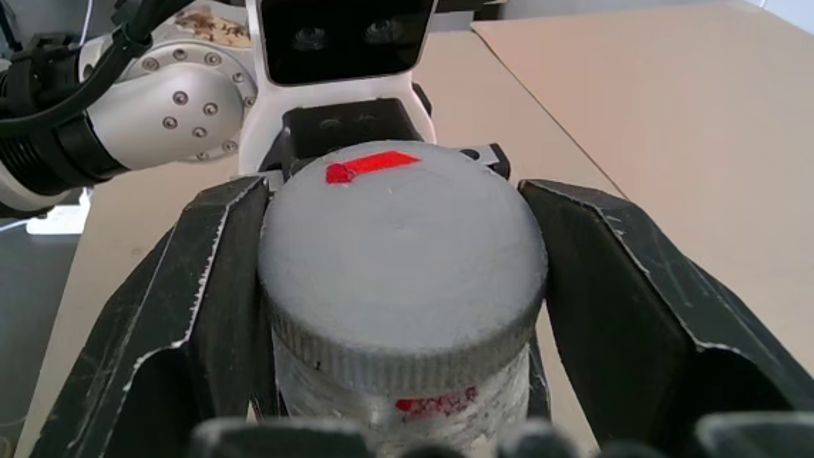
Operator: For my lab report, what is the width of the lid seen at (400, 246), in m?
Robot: 0.043
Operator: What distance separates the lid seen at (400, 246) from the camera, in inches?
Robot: 3.4
